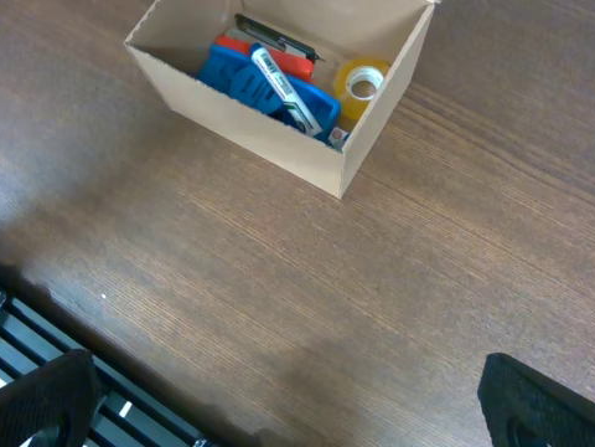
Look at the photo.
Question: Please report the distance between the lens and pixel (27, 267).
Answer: 0.372 m

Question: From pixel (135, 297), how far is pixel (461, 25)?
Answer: 0.405 m

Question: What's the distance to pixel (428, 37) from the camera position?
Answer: 0.396 m

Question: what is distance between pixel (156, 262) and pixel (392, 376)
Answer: 0.226 m

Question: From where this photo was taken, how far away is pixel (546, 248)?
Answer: 0.340 m

